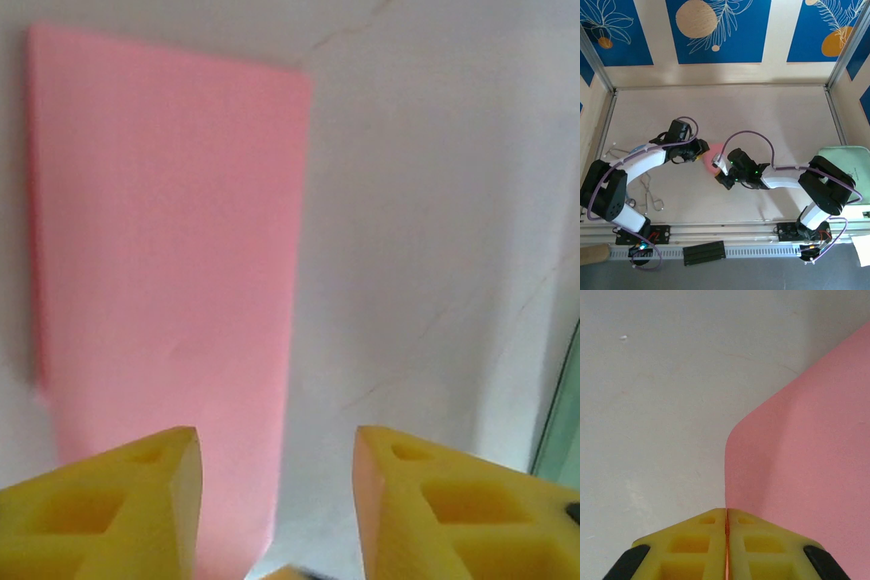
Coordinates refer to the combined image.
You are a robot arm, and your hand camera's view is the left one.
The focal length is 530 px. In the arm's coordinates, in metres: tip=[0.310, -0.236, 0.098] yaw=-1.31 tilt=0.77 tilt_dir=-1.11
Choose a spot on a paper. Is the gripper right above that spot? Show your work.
Paper: pixel (166, 271)
Where the gripper would land: (78, 319)
Offset right in the image ≈ 0.030 m
Offset up in the image ≈ 0.007 m
Image right, in the arm's axes = (cos(yaw), sin(yaw)) = (cos(-1.31), sin(-1.31)) = (0.258, -0.966)
Image up, in the arm's axes = (-sin(yaw), cos(yaw)) = (0.966, 0.258)
Move = offset right * image right + offset up * image up = 0.030 * (0.258, -0.966) + 0.007 * (0.966, 0.258) = (0.015, -0.027) m
New position = tip + move = (0.310, -0.236) + (0.015, -0.027) = (0.325, -0.263) m
Length of the move = sqrt(0.015^2 + (-0.027)^2) = 0.031 m
Lined up (within 0.02 m)? 0.031 >= 0.02, so no
